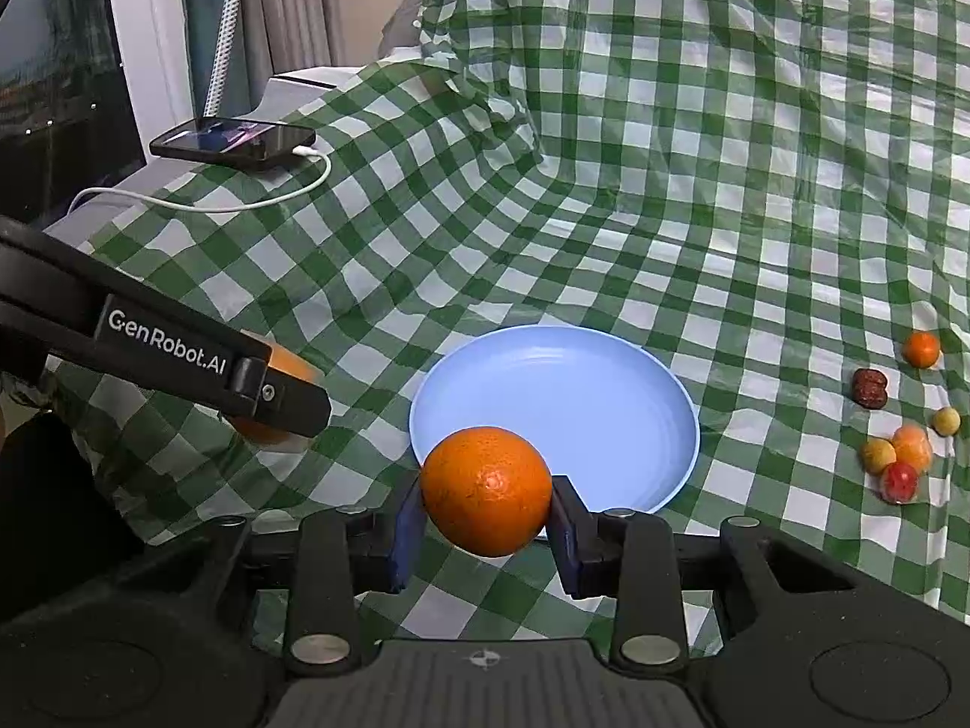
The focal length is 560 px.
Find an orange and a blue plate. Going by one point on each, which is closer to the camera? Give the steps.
Orange: at (485, 483), depth ≈ 12.4 cm
Blue plate: at (610, 420), depth ≈ 39.4 cm
Depths: 12.4 < 39.4
Closer to the camera: orange
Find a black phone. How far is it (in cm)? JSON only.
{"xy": [248, 145], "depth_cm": 41.7}
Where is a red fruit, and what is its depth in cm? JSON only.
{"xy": [897, 480], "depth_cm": 31.0}
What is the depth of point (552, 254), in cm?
57.6
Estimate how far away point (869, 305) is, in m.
0.485
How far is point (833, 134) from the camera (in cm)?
52.1
